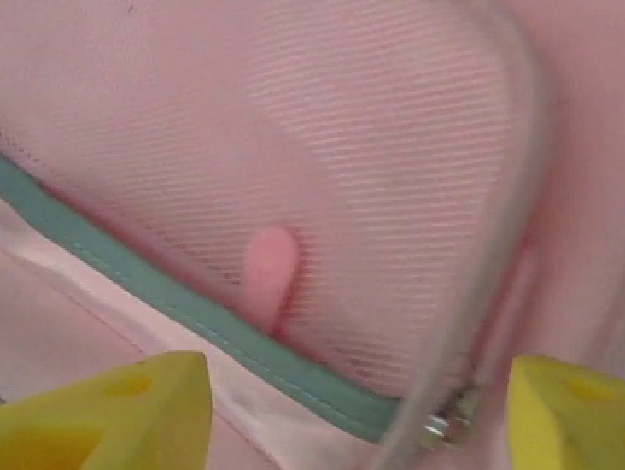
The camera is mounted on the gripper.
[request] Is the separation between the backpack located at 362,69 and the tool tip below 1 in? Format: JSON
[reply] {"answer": false}
